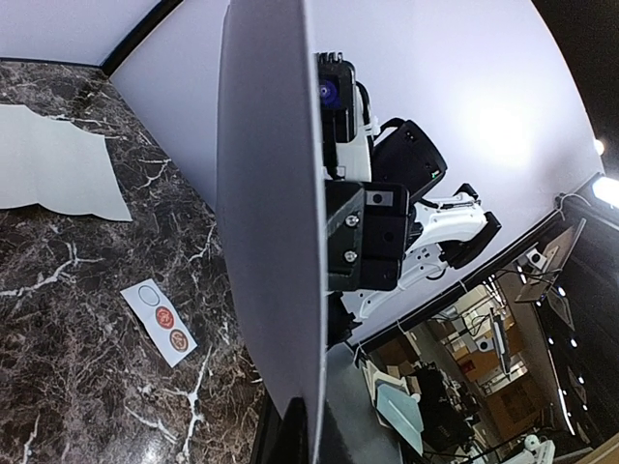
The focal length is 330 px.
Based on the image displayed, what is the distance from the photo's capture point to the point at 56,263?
0.30m

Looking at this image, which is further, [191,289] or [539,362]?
[539,362]

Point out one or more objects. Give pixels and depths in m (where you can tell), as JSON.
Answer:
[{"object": "envelope", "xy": [267, 193]}, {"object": "strip", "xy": [160, 321], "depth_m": 0.395}]

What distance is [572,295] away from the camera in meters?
3.79

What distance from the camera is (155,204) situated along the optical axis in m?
0.54

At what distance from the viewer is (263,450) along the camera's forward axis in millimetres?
392

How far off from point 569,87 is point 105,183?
40.81 inches

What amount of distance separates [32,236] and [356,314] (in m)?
0.51

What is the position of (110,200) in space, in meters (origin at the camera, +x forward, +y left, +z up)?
(0.440, 0.285, 0.049)

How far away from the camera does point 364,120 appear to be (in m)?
0.20

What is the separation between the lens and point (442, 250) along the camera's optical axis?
0.53 meters

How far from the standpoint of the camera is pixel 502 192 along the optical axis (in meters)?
0.72

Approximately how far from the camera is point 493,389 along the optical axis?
14.237 feet

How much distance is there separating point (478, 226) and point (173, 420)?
0.48m

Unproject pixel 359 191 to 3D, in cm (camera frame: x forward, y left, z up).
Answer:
(18.3, -3.2, 2.3)

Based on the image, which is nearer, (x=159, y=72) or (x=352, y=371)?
(x=159, y=72)

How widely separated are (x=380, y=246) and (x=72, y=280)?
0.33 m

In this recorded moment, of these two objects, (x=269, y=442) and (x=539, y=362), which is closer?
(x=269, y=442)
